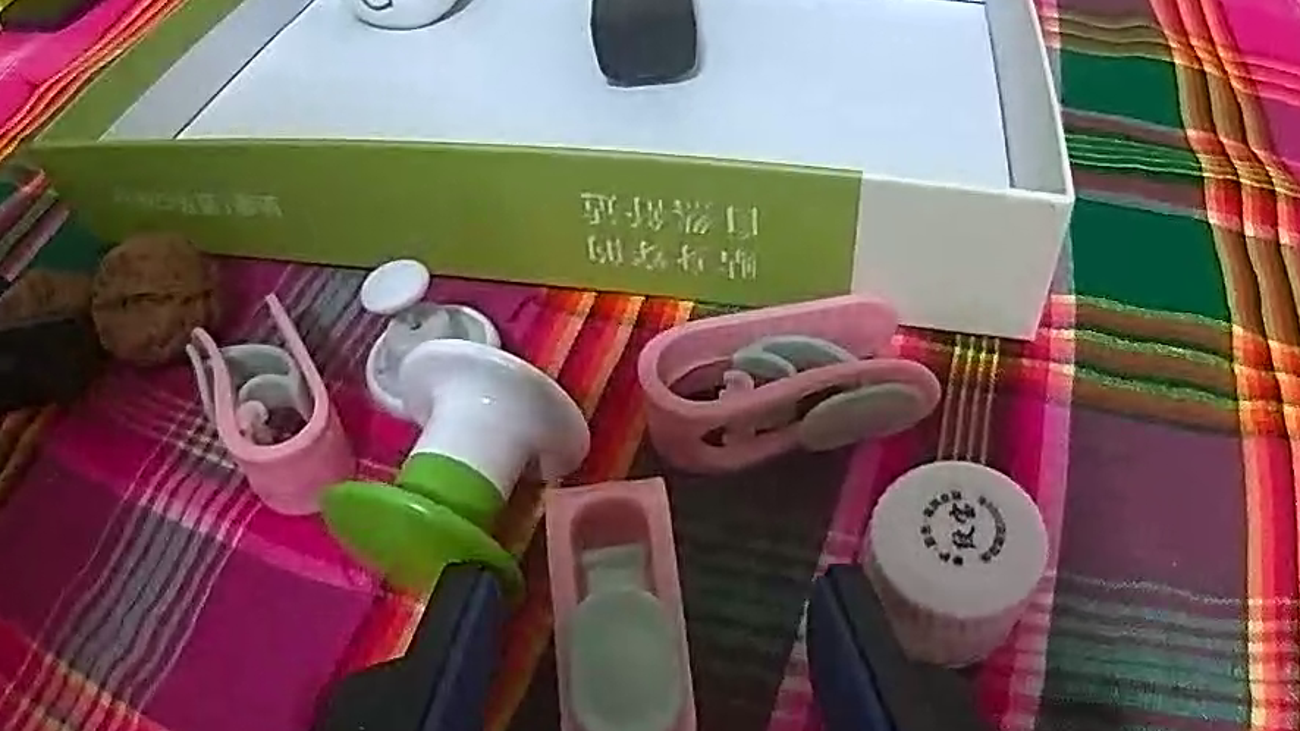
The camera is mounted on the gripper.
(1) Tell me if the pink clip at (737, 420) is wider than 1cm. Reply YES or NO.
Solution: YES
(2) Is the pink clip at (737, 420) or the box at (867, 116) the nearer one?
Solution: the pink clip
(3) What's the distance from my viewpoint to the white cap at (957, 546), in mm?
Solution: 121mm
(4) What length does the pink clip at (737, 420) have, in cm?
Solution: 4.3cm
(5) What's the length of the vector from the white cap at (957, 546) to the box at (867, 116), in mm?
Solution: 130mm
